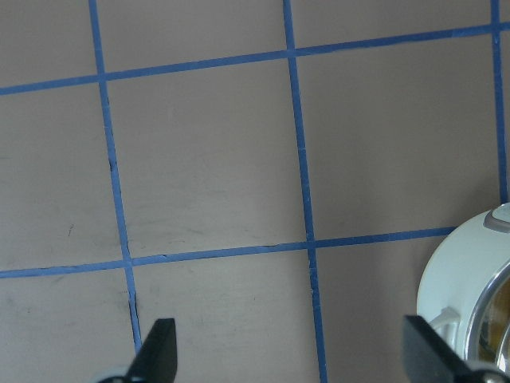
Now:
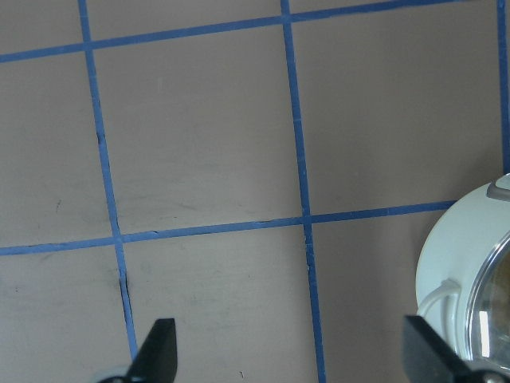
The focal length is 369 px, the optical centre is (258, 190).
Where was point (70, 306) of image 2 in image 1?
[80, 327]
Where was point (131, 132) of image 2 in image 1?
[142, 159]
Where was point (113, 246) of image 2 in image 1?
[123, 269]
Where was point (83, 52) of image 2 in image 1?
[97, 83]
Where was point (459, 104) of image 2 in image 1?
[457, 134]
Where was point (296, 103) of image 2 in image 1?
[301, 133]
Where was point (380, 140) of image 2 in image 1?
[381, 168]
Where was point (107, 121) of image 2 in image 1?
[119, 149]
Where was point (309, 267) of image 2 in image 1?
[313, 291]
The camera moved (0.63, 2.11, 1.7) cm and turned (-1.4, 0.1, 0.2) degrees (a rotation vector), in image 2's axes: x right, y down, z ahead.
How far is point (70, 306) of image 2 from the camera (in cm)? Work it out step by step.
In image 1: (80, 327)
Lens distortion: small
With the camera's turn undone = (80, 327) rotated by (1.4, -0.1, -0.2) degrees = (81, 318)
Shift in y = 318 − 306 = 12 px
Pixels from centre = 318 − 190 = 128 px
Depth = (focal length × move down − pixels from centre × move ahead) ÷ shift = (369 × 2.11 − 128 × 1.7) ÷ 12 = (778.59 − 217.6) ÷ 12 = 560.99 ÷ 12 = 46.7 cm
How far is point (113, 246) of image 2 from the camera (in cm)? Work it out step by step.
In image 1: (123, 269)
Lens distortion: small
With the camera's turn undone = (123, 269) rotated by (1.4, -0.1, -0.2) degrees = (123, 260)
Shift in y = 260 − 246 = 14 px
Pixels from centre = 260 − 190 = 70 px
Depth = (focal length × move down − pixels from centre × move ahead) ÷ shift = (369 × 2.11 − 70 × 1.7) ÷ 14 = (778.59 − 119) ÷ 14 = 659.59 ÷ 14 = 47.1 cm
